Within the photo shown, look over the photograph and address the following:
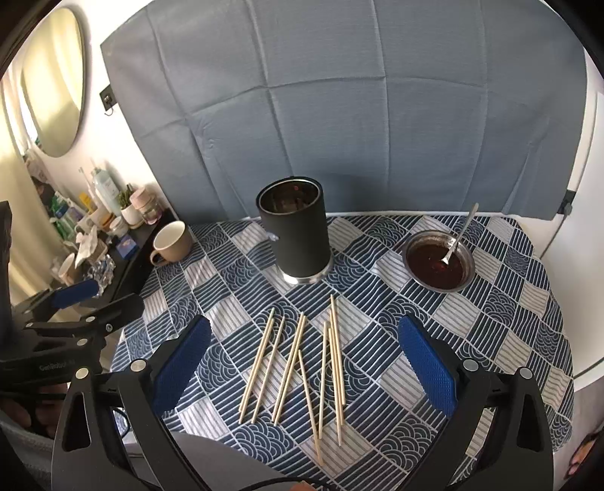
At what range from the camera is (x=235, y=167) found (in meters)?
0.470

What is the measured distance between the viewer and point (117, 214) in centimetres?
55.8

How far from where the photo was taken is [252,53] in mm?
282

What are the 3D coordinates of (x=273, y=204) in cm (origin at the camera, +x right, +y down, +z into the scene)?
(-4.7, -7.9, 39.0)

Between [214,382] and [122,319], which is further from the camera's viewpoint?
[214,382]

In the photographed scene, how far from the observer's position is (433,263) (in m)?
0.382

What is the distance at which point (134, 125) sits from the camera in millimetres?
394

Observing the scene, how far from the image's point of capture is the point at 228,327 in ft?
1.282

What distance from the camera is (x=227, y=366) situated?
13.41 inches

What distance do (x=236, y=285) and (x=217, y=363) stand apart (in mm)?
164

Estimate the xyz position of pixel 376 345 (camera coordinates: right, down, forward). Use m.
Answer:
(0.116, 0.145, 0.323)

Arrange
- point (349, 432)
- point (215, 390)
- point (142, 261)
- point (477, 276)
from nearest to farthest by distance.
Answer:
point (349, 432)
point (215, 390)
point (477, 276)
point (142, 261)

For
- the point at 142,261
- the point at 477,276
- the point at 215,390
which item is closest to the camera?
the point at 215,390

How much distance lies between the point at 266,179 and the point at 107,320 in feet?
1.425

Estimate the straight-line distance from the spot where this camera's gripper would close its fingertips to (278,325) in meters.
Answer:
0.270

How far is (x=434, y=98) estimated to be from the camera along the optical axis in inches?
11.29

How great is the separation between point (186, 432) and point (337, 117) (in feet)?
1.964

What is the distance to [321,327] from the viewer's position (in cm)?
36.4

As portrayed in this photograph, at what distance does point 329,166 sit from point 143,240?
1.658ft

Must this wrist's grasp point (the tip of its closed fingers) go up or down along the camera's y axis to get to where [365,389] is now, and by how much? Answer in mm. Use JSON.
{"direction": "down", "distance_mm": 163}

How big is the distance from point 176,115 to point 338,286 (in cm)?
48.3

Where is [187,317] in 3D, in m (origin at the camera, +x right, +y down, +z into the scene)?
(-0.230, 0.134, 0.416)

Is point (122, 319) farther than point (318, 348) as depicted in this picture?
No

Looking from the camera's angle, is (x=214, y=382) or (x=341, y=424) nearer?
(x=341, y=424)

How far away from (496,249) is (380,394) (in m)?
0.393

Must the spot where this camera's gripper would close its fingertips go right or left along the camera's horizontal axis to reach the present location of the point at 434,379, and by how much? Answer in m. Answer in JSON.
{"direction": "right", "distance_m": 0.050}

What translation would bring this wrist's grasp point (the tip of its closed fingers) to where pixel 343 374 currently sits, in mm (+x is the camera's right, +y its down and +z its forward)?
(61, 145, 173)
